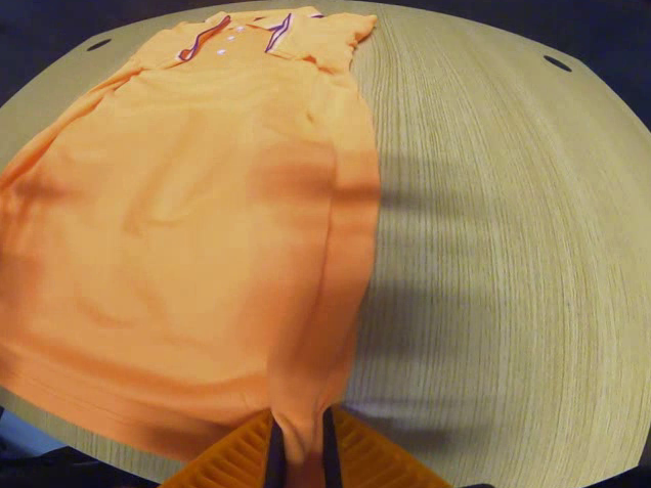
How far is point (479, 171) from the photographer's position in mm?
199

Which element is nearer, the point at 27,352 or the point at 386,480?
the point at 386,480

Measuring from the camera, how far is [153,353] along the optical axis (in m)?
0.134

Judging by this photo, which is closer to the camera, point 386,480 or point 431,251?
point 386,480

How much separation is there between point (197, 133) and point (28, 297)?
17.2cm

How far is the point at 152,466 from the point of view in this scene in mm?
109

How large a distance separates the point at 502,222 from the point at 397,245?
0.234 ft

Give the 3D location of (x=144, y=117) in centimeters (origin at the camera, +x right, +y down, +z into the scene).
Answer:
(-14.3, -12.3, 22.2)

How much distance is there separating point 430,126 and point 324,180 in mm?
107

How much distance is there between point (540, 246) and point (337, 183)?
0.130 m

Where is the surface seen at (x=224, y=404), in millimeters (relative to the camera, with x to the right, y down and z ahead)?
(-44, 80, 124)

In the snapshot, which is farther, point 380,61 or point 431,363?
point 380,61

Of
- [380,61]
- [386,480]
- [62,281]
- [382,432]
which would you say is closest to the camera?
[386,480]

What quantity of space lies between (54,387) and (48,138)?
242 millimetres

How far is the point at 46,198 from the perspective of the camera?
0.178 meters

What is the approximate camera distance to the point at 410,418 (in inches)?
4.85

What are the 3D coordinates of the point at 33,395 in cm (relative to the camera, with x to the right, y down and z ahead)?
(-17.2, 9.6, 11.5)

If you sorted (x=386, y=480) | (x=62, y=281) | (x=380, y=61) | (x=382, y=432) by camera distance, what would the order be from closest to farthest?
(x=386, y=480) < (x=382, y=432) < (x=62, y=281) < (x=380, y=61)

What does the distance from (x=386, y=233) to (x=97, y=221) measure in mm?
174

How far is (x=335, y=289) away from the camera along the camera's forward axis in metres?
0.152

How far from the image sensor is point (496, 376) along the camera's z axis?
0.132 metres

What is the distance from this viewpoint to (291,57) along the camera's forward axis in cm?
26.9

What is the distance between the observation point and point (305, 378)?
12.9cm
